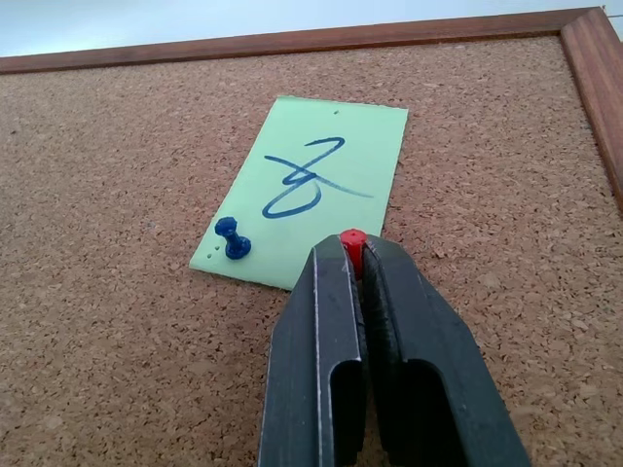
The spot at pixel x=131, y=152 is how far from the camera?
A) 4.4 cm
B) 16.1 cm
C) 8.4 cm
B) 16.1 cm
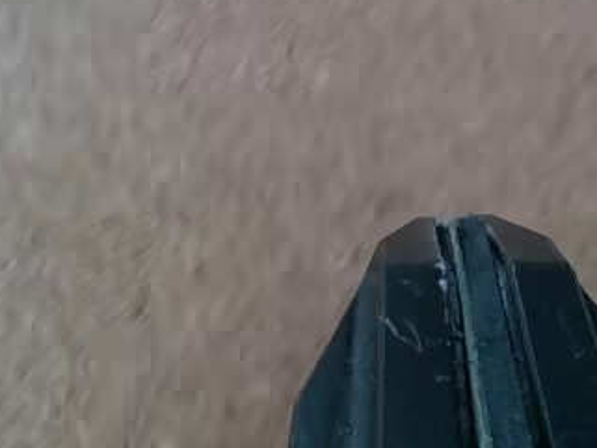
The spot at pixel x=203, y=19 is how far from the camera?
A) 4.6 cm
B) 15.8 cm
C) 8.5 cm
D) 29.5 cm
B) 15.8 cm
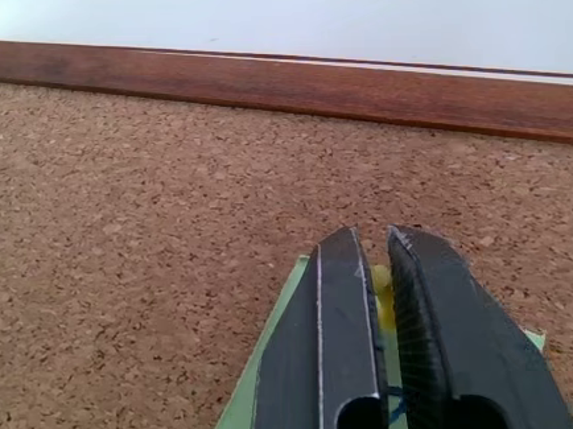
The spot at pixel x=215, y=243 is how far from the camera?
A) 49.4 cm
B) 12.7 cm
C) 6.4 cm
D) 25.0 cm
B) 12.7 cm
